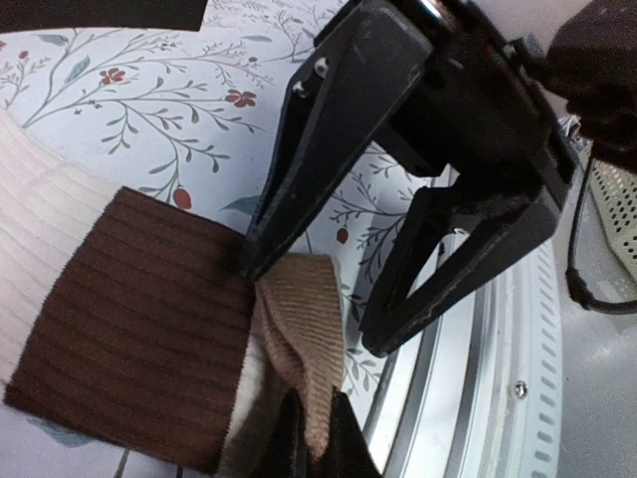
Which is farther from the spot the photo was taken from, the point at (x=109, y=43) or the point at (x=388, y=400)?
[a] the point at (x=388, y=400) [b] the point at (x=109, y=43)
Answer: b
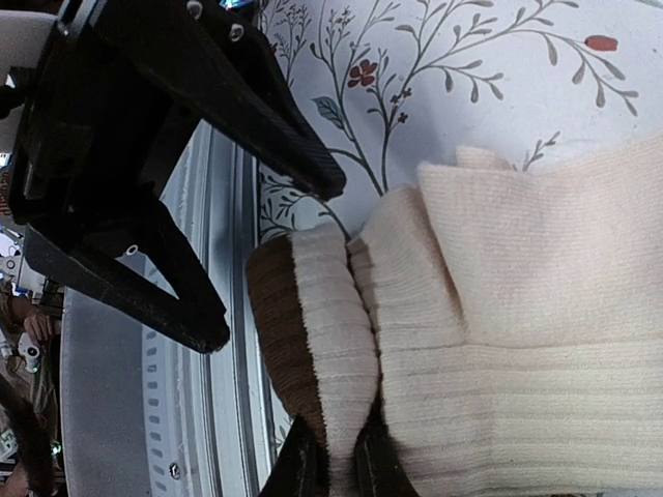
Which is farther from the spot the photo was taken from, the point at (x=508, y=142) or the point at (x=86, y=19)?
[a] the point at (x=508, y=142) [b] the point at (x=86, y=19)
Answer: a
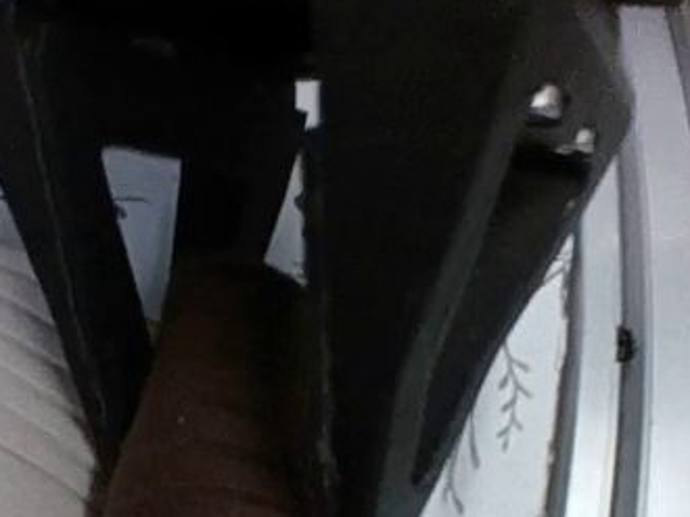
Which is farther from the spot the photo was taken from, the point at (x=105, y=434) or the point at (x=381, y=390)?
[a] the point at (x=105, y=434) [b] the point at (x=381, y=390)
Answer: a
